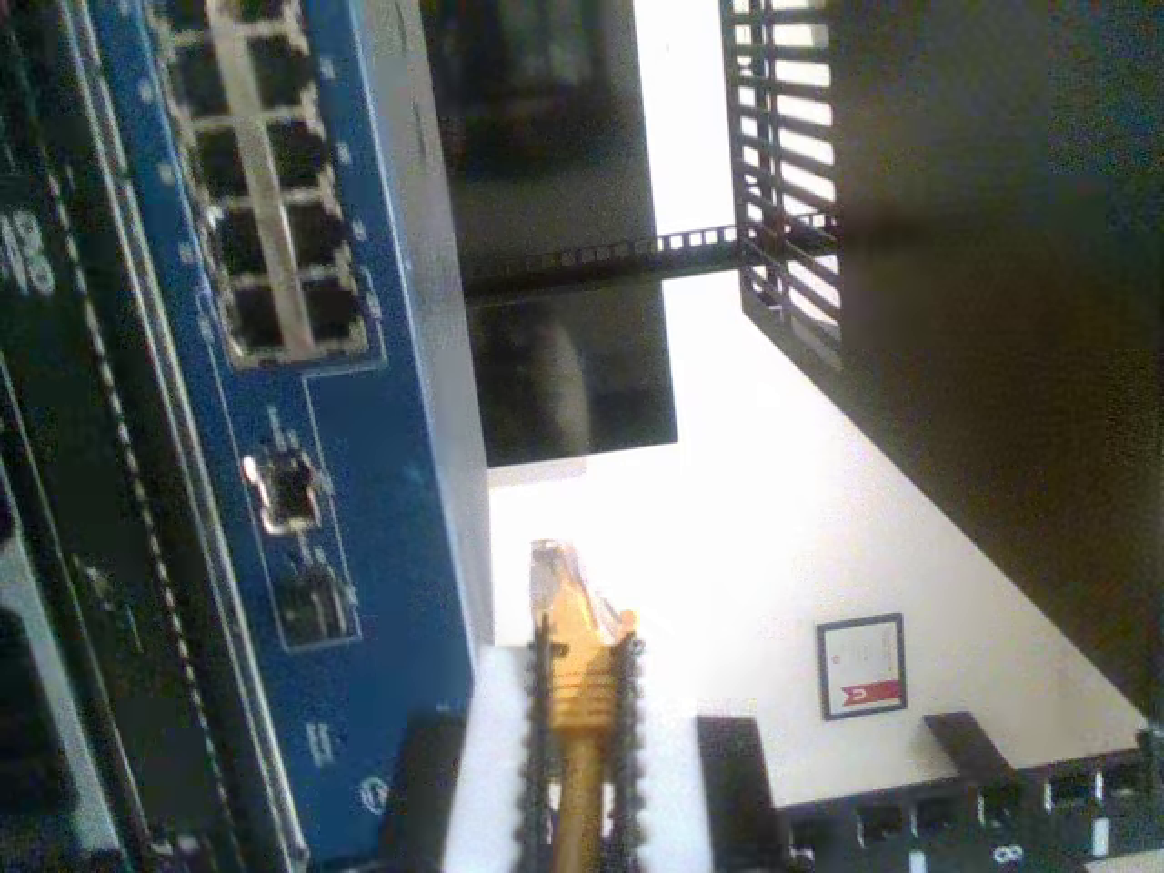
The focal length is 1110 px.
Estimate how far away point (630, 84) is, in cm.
264.5
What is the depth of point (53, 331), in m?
0.193
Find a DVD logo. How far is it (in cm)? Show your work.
Pixel: (26, 264)
Edge pixels: (10, 216), (31, 287)
Size in pixels = √((31 - 10)² + (287 - 216)²) = 74 px
Actual size ≈ 1.2 cm
Depth = focal length · actual size / size in pixels = 1110 · 1.2 / 74 = 18.0 cm
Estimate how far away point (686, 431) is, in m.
3.031
